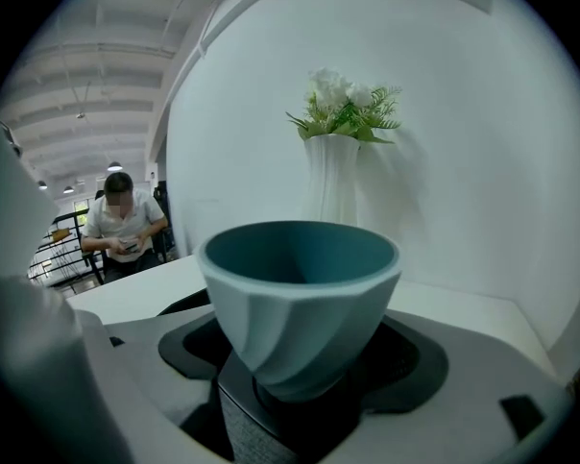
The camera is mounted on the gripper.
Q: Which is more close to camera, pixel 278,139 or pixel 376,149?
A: pixel 376,149
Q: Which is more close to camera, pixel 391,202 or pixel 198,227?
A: pixel 391,202
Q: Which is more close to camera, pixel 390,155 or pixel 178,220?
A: pixel 390,155
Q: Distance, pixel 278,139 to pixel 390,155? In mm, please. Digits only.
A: 281
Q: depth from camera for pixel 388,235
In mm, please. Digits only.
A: 252
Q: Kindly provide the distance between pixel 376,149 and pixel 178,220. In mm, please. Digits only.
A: 1564
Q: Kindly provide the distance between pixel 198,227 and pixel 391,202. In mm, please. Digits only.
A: 1000
